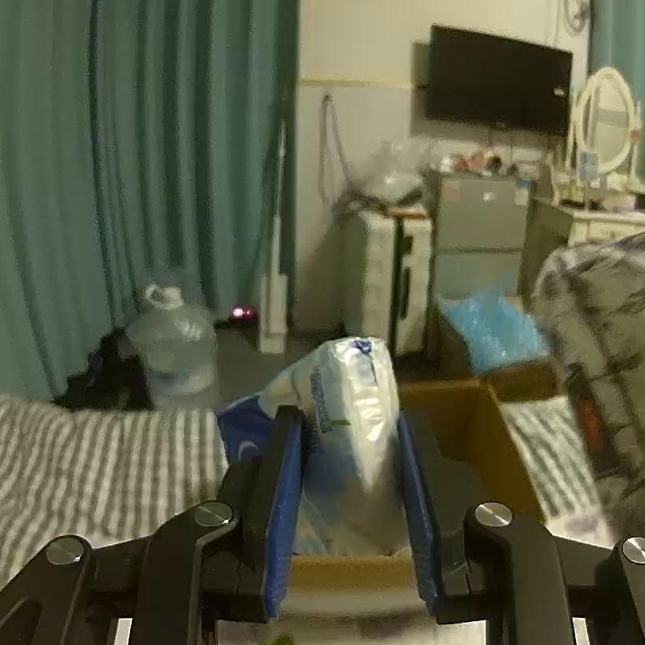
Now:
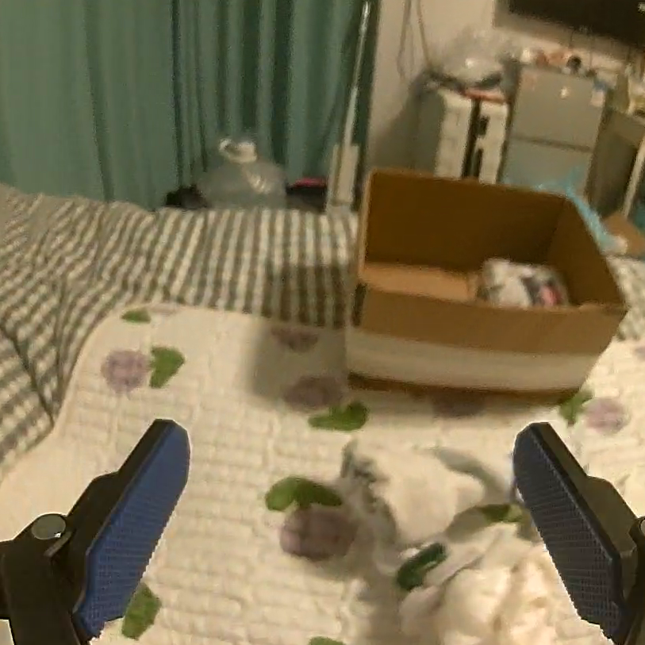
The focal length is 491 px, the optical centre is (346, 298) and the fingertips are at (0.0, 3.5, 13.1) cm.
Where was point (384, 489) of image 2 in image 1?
out of view
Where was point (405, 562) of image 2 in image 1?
out of view
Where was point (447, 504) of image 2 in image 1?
out of view
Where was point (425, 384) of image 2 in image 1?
[348, 616]
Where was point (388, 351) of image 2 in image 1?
[303, 599]
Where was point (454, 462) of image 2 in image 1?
out of view
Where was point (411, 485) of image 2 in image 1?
out of view
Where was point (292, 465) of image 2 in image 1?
out of view
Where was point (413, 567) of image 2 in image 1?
out of view
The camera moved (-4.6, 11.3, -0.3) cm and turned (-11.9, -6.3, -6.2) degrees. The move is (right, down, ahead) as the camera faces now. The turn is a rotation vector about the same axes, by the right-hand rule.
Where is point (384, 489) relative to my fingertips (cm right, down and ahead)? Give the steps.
Match in image 1: out of view, so can't triangulate
Depth ≈ 26.6 cm
Right of the camera ≈ 2.2 cm
Down from the camera ≈ 11.0 cm
Offset = (right, down, depth) - fingertips = (2.2, 11.0, 26.6) - (0.0, 3.5, 13.1) = (2.2, 7.5, 13.5) cm
Would closing now pinch that exact spot? no
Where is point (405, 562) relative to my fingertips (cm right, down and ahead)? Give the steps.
Match in image 1: out of view, so can't triangulate
Depth ≈ 26.5 cm
Right of the camera ≈ 3.5 cm
Down from the camera ≈ 16.0 cm
Offset = (right, down, depth) - fingertips = (3.5, 16.0, 26.5) - (0.0, 3.5, 13.1) = (3.5, 12.5, 13.4) cm
Would closing now pinch that exact spot? no
